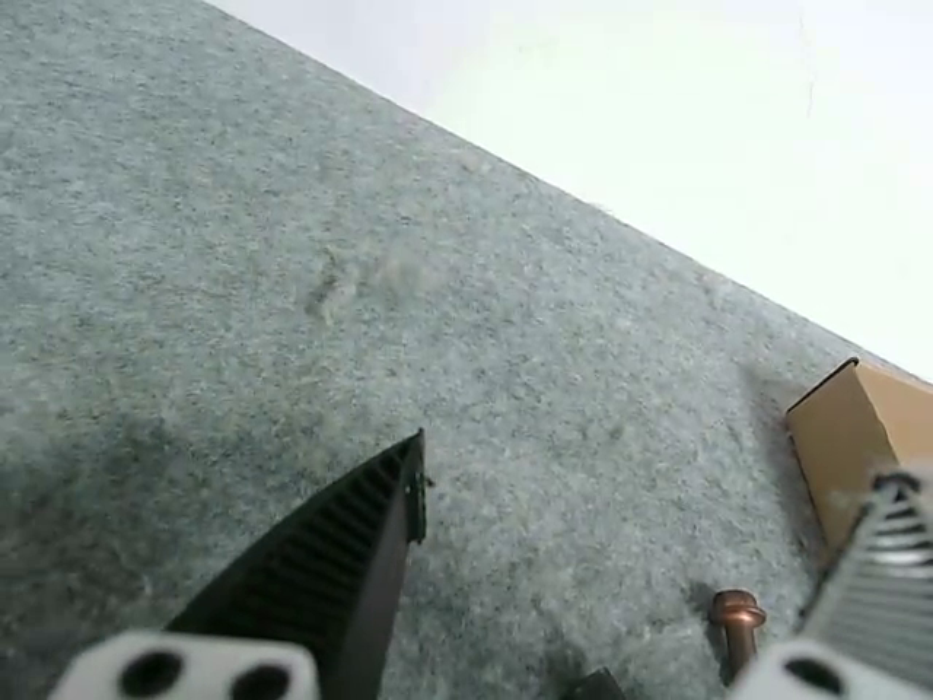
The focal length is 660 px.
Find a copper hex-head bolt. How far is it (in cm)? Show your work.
Location: (736, 613)
Edge pixels: (725, 635), (766, 618)
Size in the image = √((766 - 725)² + (635 - 618)²) = 44 px
Physical size ≈ 1.7 cm
Depth = focal length × physical size / size in the image = 660 × 1.7 / 44 = 25.5 cm
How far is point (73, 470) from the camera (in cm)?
19.4
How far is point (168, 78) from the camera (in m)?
0.352
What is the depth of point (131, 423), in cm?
21.1
